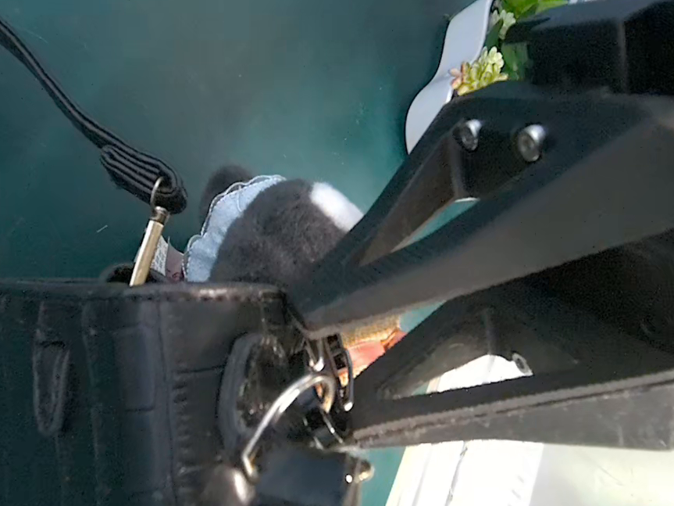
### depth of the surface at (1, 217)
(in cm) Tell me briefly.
I'd say 18.5 centimeters.

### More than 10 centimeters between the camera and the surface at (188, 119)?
yes

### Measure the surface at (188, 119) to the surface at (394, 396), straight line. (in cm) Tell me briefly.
Around 16.4 centimeters, point to point.

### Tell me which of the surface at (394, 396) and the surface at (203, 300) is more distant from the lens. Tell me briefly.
Probably the surface at (394, 396).

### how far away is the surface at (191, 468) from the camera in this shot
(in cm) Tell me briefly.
I'd say 10.8 centimeters.

